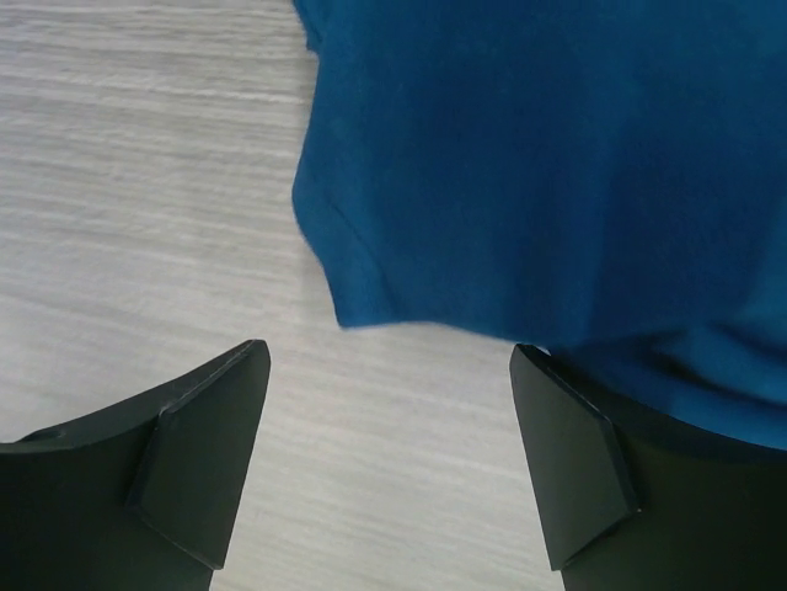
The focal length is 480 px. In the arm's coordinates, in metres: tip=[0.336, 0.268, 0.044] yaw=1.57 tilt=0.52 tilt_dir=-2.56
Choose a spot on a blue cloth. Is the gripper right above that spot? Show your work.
Blue cloth: pixel (553, 175)
Spot straight below the gripper: (410, 314)
Gap right in the picture ≈ 0.042 m
Gap up in the picture ≈ 0.056 m
Picture right, in the arm's axes = (cos(yaw), sin(yaw)) = (cos(1.57), sin(1.57)) = (0.001, 1.000)
Picture up, in the arm's axes = (-sin(yaw), cos(yaw)) = (-1.000, 0.001)
Move = gap right × picture right + gap up × picture up = 0.042 × (0.001, 1.000) + 0.056 × (-1.000, 0.001) = (-0.056, 0.042) m
New position = tip + move = (0.336, 0.268) + (-0.056, 0.042) = (0.280, 0.310) m
Length of the move = √((-0.056)² + 0.042²) = 0.070 m
Lined up (within 0.02 m)? 0.070 ≥ 0.02, so no
